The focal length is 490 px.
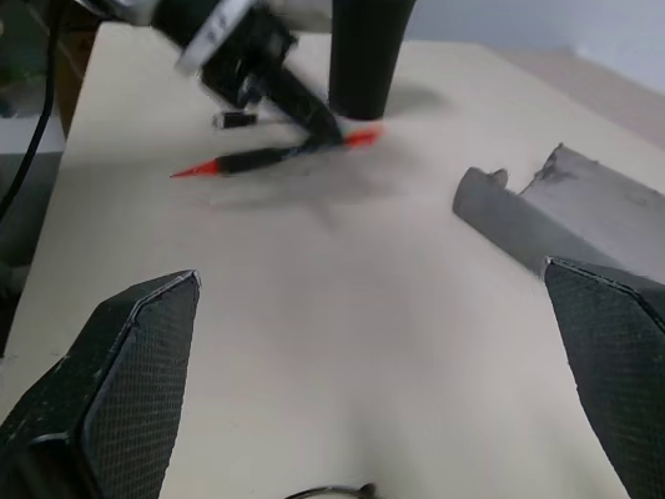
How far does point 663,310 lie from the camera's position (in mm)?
71

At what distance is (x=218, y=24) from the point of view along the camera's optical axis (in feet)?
0.823

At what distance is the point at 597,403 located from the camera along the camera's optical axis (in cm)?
8.3

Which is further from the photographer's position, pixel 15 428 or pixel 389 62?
pixel 389 62

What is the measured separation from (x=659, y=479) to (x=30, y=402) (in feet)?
0.275

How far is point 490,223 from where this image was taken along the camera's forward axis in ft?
1.127

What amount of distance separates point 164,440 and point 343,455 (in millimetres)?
136

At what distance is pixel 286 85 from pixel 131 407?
25.2cm

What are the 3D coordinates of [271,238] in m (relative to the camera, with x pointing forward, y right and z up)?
(0.315, -0.039, 0.007)

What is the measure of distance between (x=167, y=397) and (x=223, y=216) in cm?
25.4

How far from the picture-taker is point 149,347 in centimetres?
7.4

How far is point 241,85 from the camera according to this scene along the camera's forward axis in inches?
11.47

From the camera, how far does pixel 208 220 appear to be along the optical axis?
0.322 metres

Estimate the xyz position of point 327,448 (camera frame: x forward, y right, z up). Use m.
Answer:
(0.202, -0.002, -0.082)

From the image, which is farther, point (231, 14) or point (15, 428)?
point (231, 14)

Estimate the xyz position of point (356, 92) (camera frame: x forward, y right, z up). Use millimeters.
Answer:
(473, 23, 150)

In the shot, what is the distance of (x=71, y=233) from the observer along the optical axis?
11.67 inches

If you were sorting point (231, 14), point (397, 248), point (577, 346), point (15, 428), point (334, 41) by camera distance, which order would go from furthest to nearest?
point (334, 41)
point (397, 248)
point (231, 14)
point (577, 346)
point (15, 428)

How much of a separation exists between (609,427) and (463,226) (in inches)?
11.38

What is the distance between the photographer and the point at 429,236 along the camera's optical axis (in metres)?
0.343

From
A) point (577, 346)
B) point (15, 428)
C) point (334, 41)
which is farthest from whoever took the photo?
point (334, 41)

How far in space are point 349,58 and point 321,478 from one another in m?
0.372
